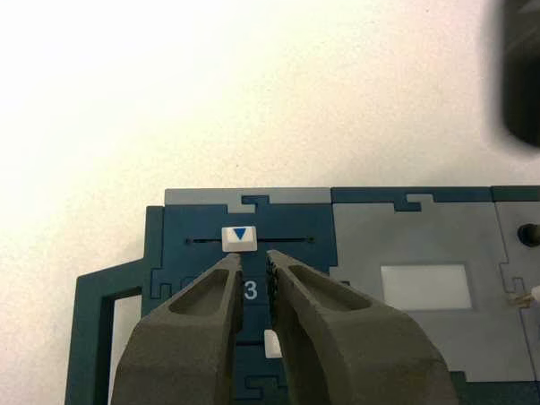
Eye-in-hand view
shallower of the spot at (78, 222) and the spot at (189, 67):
The spot at (78, 222).
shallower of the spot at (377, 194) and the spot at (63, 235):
The spot at (377, 194).
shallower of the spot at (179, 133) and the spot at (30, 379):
The spot at (30, 379).
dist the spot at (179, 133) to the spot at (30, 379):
21.9 centimeters.
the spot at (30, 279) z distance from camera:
27.8 centimeters.
